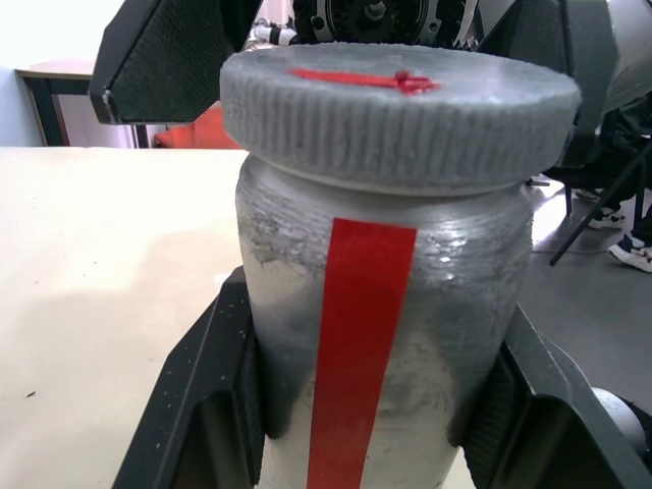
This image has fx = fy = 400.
Prompt: between the spot at pixel x=586, y=17 and the spot at pixel x=171, y=306 which is further from camera
Response: The spot at pixel x=171, y=306

Prompt: Please tell me the depth of the spot at pixel x=236, y=317 as seen from the camera. I need it in millimeters.
Response: 67 millimetres

Prompt: Give me the depth of the spot at pixel x=576, y=369. I need it in millimeters.
Response: 61 millimetres

Prompt: Give the depth of the spot at pixel x=302, y=313 relative to the camera. I need it in millimeters.
Response: 57 millimetres

Prompt: I'd like to know which is nearer the camera: the spot at pixel x=7, y=360 or the spot at pixel x=416, y=418.
Response: The spot at pixel x=416, y=418

Prompt: distance from the spot at pixel x=7, y=360 to the spot at pixel x=171, y=306 in millimeters?
Response: 97 millimetres

